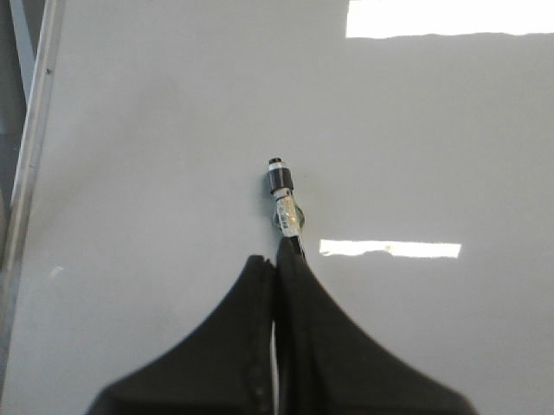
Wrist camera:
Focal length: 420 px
Check whether the camera can see a whiteboard. Format: JSON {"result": true}
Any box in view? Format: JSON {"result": false}
Does the marker sit beyond the 80 cm mark from the camera? Format: JSON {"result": false}
